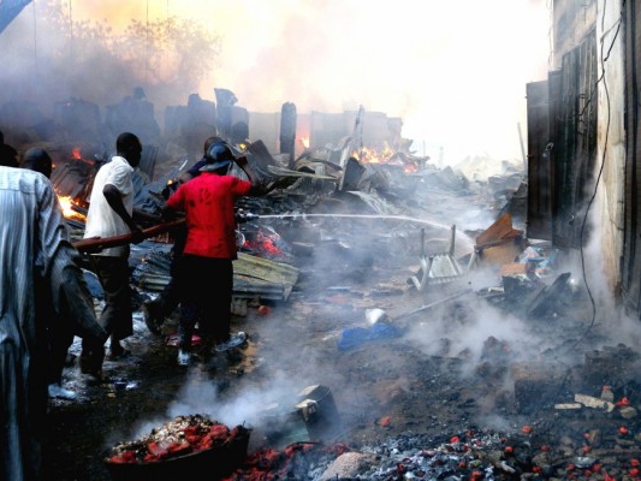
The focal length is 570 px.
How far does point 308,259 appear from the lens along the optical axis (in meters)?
10.9

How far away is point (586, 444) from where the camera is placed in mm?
3559

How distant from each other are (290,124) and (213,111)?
11.4ft

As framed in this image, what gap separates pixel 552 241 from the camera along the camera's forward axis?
7698 millimetres

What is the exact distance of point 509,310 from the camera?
6.70m

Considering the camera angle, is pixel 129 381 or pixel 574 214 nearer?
pixel 129 381

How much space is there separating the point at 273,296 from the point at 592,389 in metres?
4.69

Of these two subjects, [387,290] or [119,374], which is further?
[387,290]

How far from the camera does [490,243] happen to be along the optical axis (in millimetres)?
9628

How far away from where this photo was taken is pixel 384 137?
1508 inches

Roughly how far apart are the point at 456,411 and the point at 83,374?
3.23 m

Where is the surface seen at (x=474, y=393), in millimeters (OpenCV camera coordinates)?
(1222, 1219, 4601)

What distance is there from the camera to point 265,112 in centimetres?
3831

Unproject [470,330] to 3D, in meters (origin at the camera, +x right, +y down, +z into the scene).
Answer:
(1.64, 0.98, 6.30)

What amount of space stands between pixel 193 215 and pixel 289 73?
37.2 meters

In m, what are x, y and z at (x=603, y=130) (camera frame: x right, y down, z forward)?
(3.13, -1.22, 6.46)

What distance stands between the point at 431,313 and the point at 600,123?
2943 millimetres

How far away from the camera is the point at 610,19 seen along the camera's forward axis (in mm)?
5804

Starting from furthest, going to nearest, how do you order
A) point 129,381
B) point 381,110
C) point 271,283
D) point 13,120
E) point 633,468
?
1. point 381,110
2. point 13,120
3. point 271,283
4. point 129,381
5. point 633,468

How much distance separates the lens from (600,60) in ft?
20.9

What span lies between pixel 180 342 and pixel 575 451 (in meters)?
3.52

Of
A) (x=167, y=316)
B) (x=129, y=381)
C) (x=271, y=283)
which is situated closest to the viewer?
(x=129, y=381)

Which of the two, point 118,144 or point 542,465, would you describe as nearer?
point 542,465
